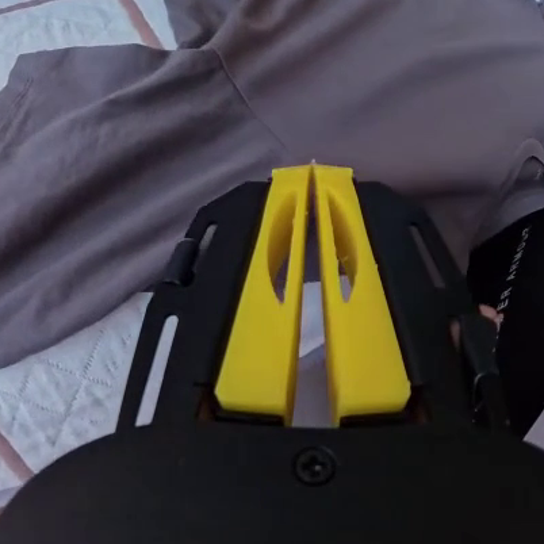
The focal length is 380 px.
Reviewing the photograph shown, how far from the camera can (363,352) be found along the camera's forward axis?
74 mm

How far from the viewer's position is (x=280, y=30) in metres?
0.293

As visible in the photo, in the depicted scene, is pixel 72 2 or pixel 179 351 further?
pixel 72 2

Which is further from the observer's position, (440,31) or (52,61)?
(440,31)

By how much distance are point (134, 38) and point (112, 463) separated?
0.325m

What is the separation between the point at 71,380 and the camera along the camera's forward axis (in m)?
0.204

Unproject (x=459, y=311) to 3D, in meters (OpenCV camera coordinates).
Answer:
(0.040, 0.010, 0.077)

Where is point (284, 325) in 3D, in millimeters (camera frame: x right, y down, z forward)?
(3, 11, 80)

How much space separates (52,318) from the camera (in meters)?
0.199

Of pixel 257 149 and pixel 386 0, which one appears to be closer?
pixel 257 149

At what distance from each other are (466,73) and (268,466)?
423 mm

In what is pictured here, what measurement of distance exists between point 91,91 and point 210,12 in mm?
155

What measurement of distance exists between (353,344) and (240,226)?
0.139 feet

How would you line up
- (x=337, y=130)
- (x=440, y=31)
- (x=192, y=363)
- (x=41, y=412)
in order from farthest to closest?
1. (x=440, y=31)
2. (x=337, y=130)
3. (x=41, y=412)
4. (x=192, y=363)

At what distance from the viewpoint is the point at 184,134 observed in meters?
0.233

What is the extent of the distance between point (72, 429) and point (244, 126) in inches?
8.87

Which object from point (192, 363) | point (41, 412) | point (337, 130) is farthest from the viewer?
point (337, 130)

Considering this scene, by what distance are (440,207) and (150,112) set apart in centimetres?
24.6

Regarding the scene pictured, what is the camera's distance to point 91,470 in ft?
0.181

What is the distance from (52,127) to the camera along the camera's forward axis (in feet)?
0.704

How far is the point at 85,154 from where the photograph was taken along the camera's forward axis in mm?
208

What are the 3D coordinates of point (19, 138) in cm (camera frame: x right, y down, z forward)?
(-17.5, -8.0, 21.7)

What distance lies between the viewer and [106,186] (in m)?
0.213
